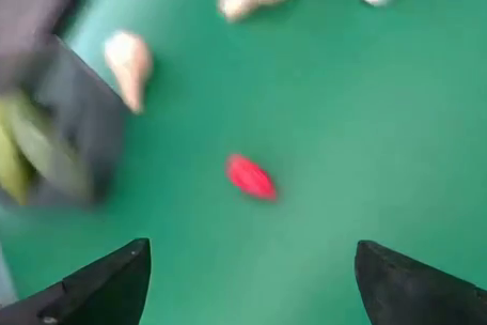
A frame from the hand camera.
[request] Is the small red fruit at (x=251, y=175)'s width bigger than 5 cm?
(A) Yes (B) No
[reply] (B)
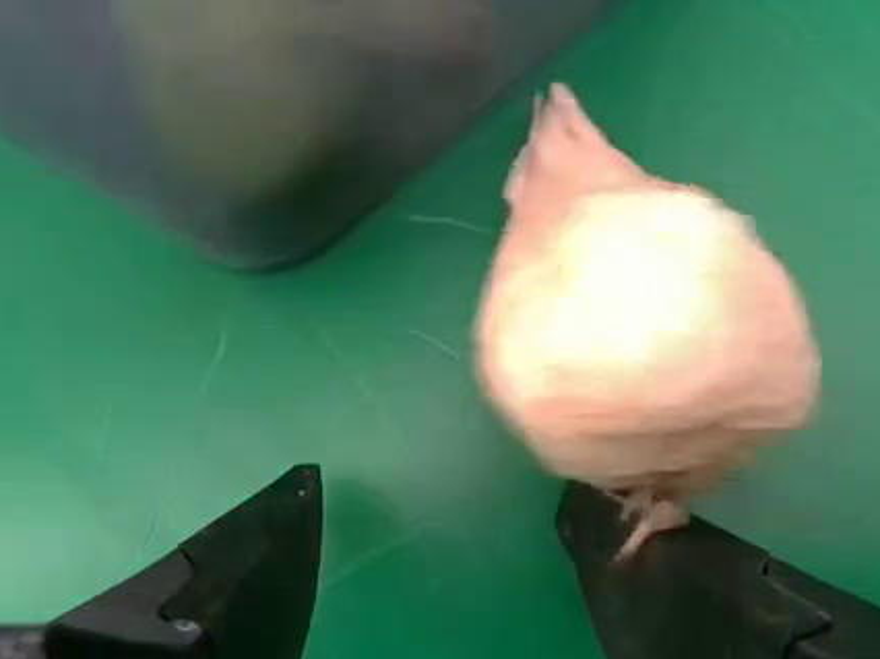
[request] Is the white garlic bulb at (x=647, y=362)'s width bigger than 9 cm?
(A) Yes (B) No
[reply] (B)
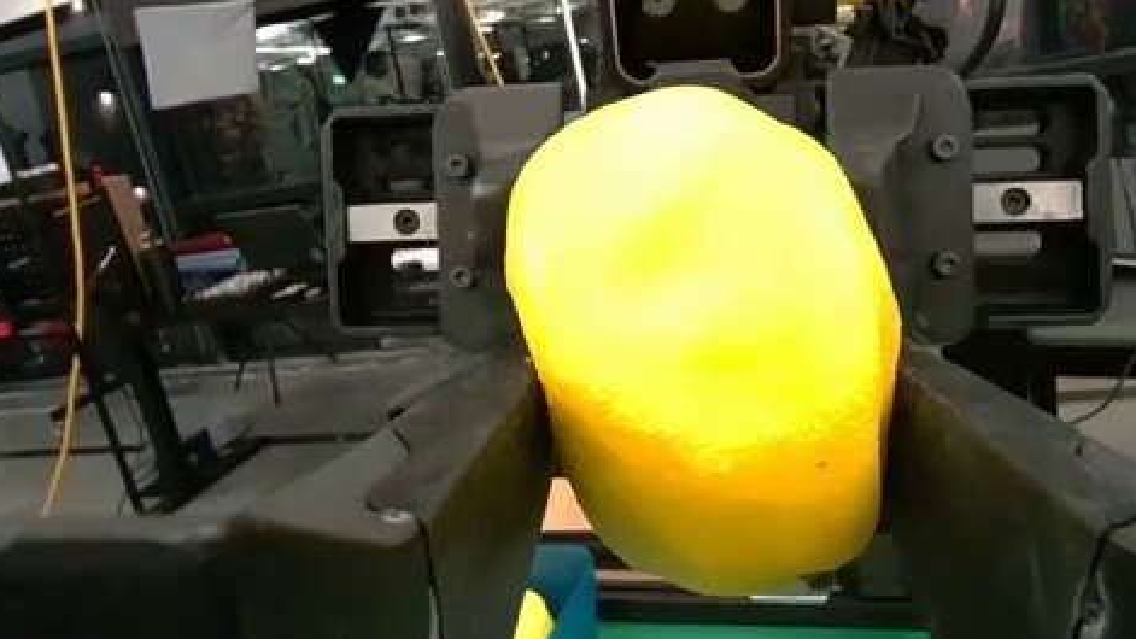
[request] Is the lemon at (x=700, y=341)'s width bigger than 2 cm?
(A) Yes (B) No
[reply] (A)
